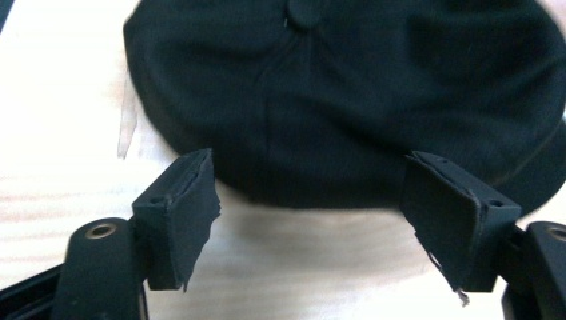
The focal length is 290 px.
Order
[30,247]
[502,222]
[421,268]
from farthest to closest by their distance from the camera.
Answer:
[421,268] > [30,247] > [502,222]

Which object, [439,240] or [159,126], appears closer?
[439,240]

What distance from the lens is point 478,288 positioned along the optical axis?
0.074 meters

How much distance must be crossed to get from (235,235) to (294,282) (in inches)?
1.48

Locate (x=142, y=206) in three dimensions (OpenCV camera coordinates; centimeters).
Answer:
(-3.3, 1.1, 6.7)

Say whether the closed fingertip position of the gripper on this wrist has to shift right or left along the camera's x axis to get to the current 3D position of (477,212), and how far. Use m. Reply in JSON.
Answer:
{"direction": "right", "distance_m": 0.037}

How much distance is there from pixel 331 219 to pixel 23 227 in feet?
0.496

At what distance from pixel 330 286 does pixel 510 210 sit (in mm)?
98

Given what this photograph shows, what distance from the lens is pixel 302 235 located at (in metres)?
0.155

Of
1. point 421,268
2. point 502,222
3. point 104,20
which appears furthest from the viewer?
point 104,20

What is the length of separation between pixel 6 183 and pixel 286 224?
0.141m

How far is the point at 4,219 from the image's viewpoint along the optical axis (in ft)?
0.445

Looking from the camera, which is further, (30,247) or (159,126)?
(159,126)

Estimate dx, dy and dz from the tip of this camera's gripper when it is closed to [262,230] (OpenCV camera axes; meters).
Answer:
(-0.021, 0.029, 0.039)

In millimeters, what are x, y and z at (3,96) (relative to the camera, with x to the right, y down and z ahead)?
(-158, -36, 163)

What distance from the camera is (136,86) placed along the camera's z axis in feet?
0.578

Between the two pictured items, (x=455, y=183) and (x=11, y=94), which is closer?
(x=455, y=183)

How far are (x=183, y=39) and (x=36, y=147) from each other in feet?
0.338

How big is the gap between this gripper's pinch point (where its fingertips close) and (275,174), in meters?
0.040

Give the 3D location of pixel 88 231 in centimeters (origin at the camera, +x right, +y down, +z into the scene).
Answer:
(-4.4, 1.6, 6.5)

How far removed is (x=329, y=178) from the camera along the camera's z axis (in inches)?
5.97

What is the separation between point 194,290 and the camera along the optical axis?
13.5cm

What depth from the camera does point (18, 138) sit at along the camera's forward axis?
0.153 m

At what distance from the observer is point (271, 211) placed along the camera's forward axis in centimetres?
15.7

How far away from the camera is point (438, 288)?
0.496ft

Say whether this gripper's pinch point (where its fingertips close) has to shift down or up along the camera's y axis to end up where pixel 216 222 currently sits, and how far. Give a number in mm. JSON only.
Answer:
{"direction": "down", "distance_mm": 25}
